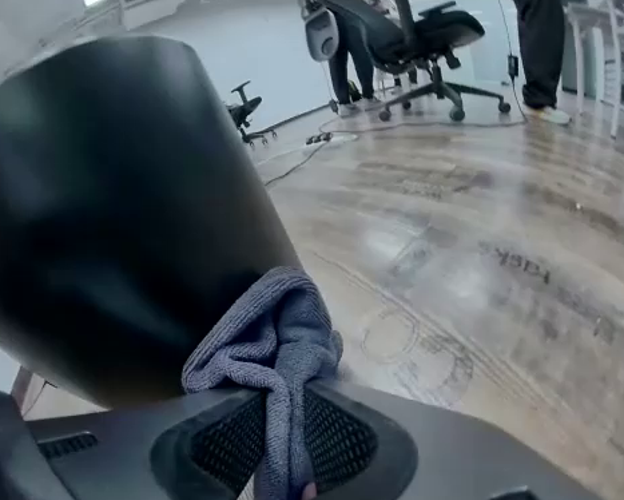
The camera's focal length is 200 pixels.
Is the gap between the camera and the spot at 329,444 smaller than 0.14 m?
yep

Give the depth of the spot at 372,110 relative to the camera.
1.53 m

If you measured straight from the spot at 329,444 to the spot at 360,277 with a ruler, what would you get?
0.20 m

